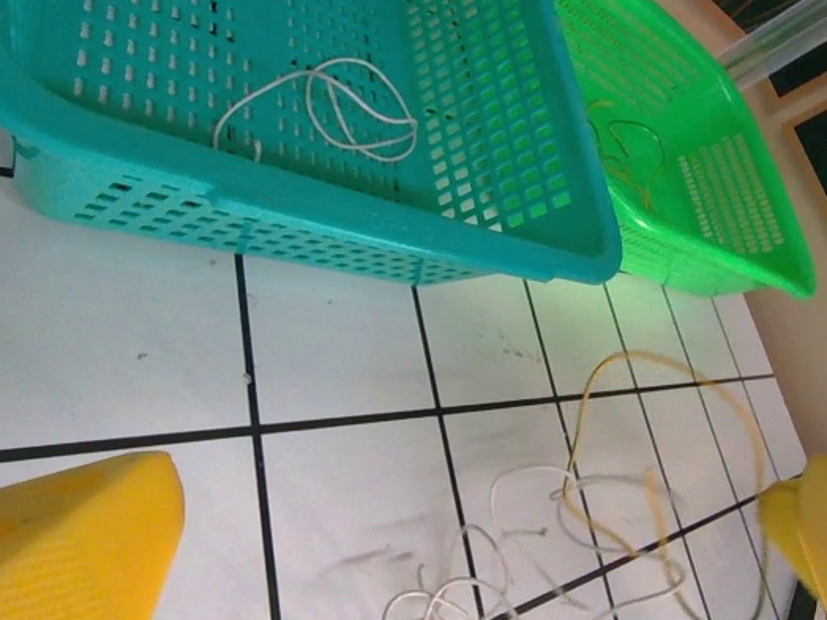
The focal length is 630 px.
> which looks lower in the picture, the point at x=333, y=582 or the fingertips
The point at x=333, y=582
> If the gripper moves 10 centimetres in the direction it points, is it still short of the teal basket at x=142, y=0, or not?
Yes
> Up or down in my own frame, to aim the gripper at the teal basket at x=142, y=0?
Up
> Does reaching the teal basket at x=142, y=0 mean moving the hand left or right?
Left
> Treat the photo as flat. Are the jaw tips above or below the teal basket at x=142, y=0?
Below
